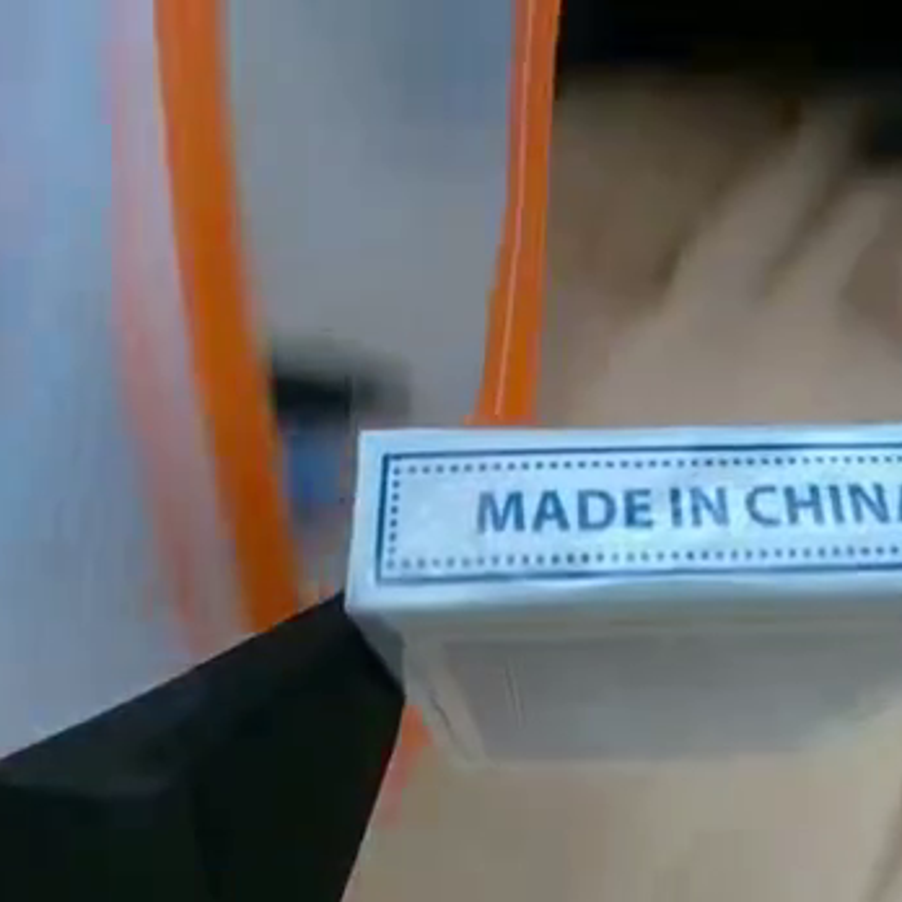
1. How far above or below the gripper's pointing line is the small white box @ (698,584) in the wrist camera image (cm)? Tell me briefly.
A correction of 2.1 centimeters up.
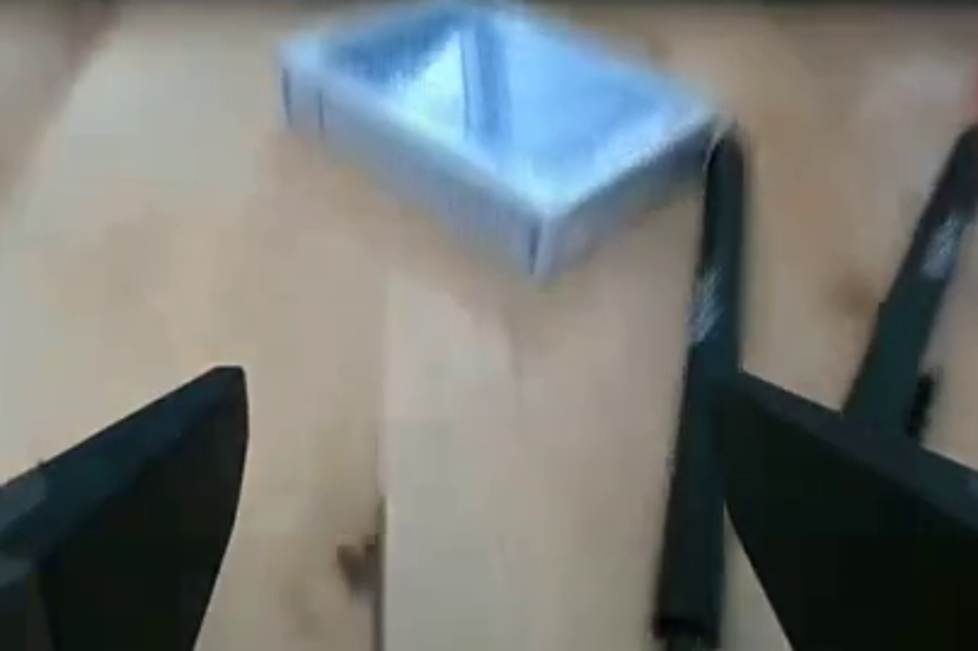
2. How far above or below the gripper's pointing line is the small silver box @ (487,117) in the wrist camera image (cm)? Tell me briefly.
A correction of 2.5 centimeters up.
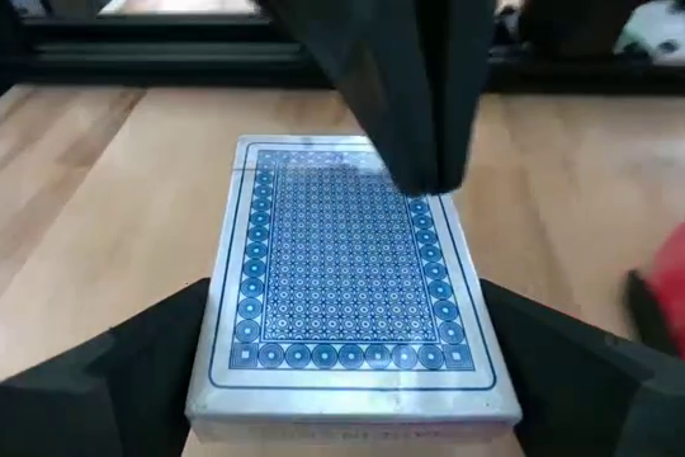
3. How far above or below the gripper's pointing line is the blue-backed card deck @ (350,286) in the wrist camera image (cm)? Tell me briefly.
A correction of 0.5 centimeters up.
